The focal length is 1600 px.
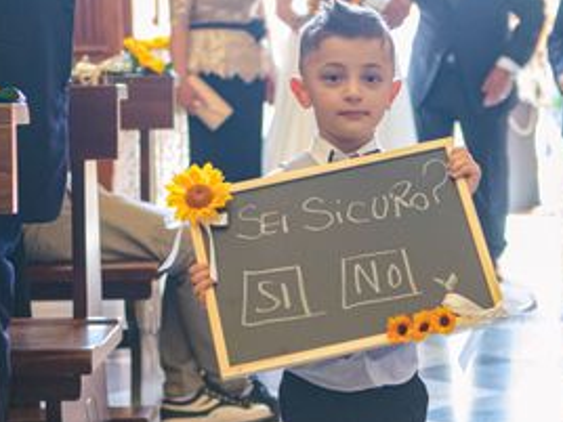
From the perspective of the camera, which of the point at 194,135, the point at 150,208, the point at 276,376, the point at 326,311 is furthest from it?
the point at 194,135

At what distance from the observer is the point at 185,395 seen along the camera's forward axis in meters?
4.78

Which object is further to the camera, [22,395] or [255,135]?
[255,135]

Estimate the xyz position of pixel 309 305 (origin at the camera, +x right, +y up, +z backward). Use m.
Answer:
(0.05, -0.15, -2.57)

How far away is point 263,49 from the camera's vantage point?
682 cm

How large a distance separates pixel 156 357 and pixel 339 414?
3.36 meters

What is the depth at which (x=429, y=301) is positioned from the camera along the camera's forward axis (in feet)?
8.52

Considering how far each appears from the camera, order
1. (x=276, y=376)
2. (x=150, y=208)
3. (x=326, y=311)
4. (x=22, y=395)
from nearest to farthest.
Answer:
(x=326, y=311)
(x=22, y=395)
(x=150, y=208)
(x=276, y=376)

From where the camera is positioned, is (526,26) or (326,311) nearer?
(326,311)

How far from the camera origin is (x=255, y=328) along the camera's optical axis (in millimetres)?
2575

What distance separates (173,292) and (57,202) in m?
1.78

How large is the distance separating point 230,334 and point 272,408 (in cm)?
225

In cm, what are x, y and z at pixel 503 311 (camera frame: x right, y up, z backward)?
(36, -16, -260)

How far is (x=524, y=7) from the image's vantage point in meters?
6.97

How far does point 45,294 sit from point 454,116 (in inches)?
119

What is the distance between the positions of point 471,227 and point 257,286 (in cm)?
37

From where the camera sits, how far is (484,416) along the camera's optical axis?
4.75 meters

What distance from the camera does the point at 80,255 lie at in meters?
3.69

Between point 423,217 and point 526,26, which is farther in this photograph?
point 526,26

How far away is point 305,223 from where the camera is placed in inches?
104

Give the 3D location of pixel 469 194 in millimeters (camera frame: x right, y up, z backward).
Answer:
(315, 28, -2664)

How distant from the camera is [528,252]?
9.34 metres

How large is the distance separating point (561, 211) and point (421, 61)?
4805 millimetres
